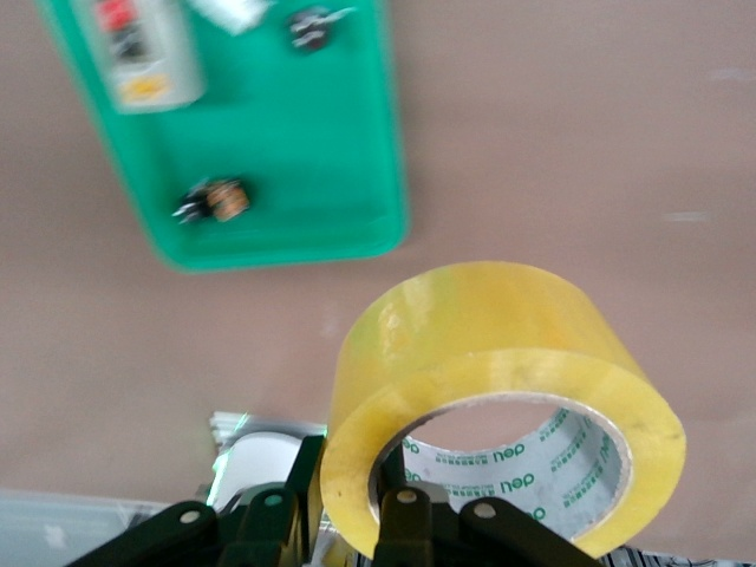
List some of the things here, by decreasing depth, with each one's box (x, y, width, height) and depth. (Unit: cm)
- small black electronic component: [172, 178, 78, 45]; 44.3 cm
- green plastic tray: [37, 0, 371, 271]; 42.9 cm
- small black electronic component: [288, 6, 66, 46]; 33.9 cm

